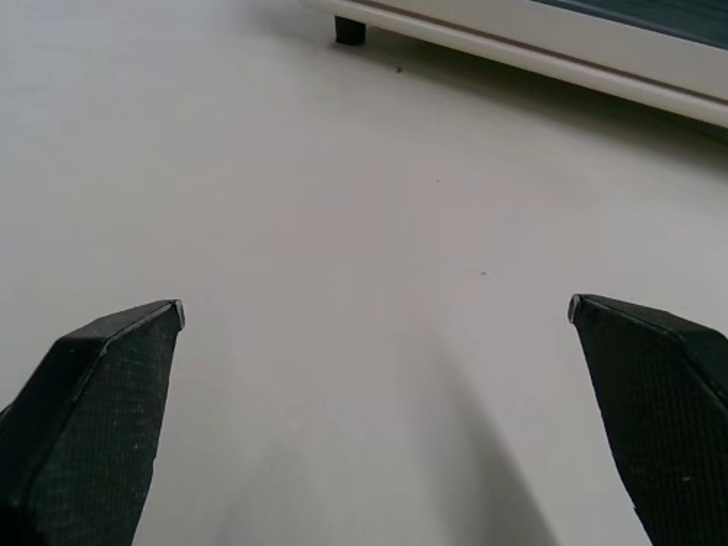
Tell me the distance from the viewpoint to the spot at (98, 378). Depth: 7.0 cm.
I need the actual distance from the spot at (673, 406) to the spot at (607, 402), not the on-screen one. approx 1.9 cm
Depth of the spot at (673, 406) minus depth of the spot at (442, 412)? Estimated -6.5 cm.
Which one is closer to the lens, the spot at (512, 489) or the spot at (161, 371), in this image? The spot at (161, 371), I think.
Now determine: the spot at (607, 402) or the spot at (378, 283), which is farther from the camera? Looks like the spot at (378, 283).
